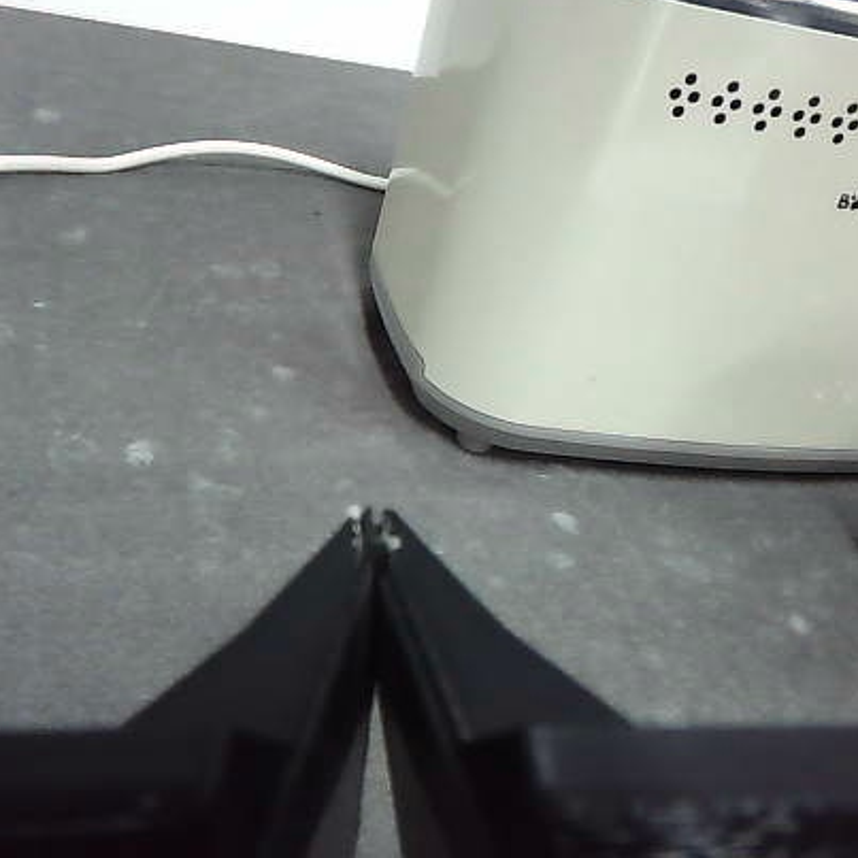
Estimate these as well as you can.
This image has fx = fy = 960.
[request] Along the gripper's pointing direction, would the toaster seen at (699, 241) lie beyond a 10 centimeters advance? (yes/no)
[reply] yes
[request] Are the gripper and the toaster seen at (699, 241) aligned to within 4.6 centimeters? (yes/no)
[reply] no
